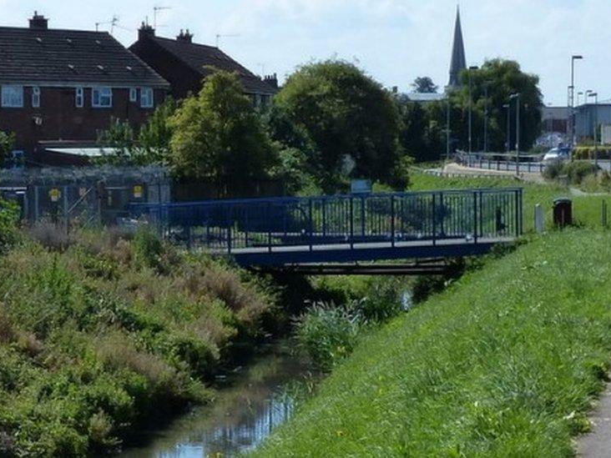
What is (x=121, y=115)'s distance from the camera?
214 feet

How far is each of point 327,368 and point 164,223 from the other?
36.8 feet

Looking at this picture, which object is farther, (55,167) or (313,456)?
(55,167)

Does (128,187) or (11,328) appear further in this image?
(128,187)

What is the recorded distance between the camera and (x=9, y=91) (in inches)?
2339

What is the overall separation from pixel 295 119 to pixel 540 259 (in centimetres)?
3610

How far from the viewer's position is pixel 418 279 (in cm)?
4084

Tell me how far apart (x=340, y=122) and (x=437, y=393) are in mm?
48972

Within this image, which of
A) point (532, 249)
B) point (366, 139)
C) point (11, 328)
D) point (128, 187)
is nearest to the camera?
point (11, 328)

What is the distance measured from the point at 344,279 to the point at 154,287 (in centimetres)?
1096

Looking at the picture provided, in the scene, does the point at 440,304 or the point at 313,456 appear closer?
the point at 313,456

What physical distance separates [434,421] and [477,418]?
739mm

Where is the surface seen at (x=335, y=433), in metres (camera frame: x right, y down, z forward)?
(0.29, 2.01, 14.48)

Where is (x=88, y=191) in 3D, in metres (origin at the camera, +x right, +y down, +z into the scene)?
(-6.13, -1.06, 41.58)

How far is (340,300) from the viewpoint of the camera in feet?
132

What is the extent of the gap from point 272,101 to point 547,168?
19.7 meters

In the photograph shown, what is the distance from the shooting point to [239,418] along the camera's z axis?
25663mm

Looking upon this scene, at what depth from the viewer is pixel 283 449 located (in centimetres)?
1531

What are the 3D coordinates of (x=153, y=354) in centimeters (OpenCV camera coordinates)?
(-296, 244, 2862)

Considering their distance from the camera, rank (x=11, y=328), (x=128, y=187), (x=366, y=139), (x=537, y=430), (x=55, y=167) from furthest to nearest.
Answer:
(x=366, y=139) > (x=55, y=167) > (x=128, y=187) > (x=11, y=328) > (x=537, y=430)

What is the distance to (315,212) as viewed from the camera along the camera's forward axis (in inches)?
1537

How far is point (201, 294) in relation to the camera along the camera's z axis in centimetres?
3501

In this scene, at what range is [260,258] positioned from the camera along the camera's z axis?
37.8 m
